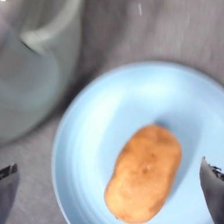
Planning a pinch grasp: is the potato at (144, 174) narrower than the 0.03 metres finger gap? no
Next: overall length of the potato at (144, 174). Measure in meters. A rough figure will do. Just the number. 0.09
